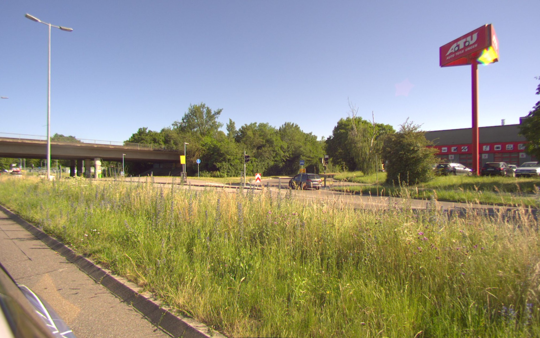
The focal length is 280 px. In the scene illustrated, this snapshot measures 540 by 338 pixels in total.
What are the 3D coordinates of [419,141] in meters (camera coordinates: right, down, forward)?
(14.57, -2.40, 26.54)

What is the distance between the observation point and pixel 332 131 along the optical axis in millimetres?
77272

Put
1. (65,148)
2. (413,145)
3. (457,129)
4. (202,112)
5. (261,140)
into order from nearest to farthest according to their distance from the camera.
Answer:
(413,145) < (457,129) < (65,148) < (202,112) < (261,140)

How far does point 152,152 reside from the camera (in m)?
63.4

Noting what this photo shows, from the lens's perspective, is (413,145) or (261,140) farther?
(261,140)

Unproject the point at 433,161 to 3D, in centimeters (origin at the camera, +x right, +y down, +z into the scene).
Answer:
(1551, -56, 2592)

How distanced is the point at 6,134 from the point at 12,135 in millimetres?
750

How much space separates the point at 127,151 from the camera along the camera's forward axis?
5959 centimetres

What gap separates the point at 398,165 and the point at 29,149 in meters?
58.9

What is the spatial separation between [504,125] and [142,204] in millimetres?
53599

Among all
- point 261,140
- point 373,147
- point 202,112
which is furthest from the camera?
point 261,140

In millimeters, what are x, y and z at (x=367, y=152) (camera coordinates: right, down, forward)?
(13922, -2119, 38541)

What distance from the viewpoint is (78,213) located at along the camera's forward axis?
22.6 feet

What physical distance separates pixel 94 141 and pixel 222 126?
26.7 meters

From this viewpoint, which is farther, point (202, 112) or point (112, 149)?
point (202, 112)

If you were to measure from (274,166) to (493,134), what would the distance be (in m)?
44.9

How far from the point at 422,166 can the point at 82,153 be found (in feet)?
191

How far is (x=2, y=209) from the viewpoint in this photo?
1045 cm

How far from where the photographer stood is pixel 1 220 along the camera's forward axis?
852 centimetres

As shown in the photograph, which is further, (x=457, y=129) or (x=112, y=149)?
(x=112, y=149)

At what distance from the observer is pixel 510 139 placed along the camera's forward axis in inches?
1669

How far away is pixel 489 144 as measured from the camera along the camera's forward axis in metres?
43.9

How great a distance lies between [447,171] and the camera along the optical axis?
2847 centimetres
